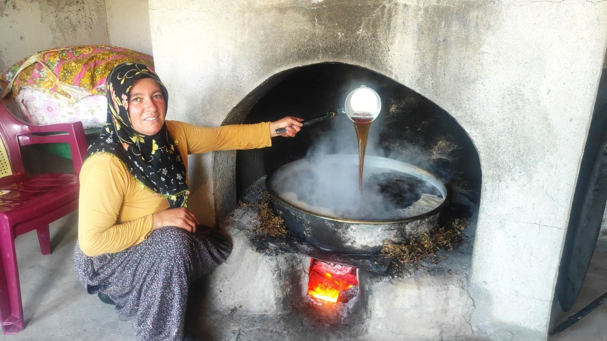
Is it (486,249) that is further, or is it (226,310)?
(226,310)

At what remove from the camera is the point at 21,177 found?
264 cm

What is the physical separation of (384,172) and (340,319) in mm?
1082

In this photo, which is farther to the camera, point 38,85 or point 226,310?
point 38,85

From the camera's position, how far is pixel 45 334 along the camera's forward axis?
6.93 feet

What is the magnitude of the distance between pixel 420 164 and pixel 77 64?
2796mm

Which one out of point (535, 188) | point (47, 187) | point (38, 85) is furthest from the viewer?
point (38, 85)

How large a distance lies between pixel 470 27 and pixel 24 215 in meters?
2.45

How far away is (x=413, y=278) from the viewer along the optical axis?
199cm

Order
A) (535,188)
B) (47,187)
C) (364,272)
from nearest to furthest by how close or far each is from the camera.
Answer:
1. (535,188)
2. (364,272)
3. (47,187)

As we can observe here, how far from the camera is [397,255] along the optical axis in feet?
6.79

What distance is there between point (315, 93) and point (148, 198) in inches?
61.5

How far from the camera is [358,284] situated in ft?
7.07

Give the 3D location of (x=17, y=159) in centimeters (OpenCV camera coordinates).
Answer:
(-197, -7, 264)

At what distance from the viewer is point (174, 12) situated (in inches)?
87.0

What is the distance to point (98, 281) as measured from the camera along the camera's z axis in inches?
79.0

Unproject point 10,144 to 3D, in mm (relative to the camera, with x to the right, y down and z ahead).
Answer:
(-1985, -175, 2600)

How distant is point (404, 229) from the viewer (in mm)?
2041

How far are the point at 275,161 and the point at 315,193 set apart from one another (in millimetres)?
941

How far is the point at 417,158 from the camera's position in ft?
9.77

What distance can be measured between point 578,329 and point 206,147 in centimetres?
230

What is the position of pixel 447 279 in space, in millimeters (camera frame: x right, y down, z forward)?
(750, 565, 1992)
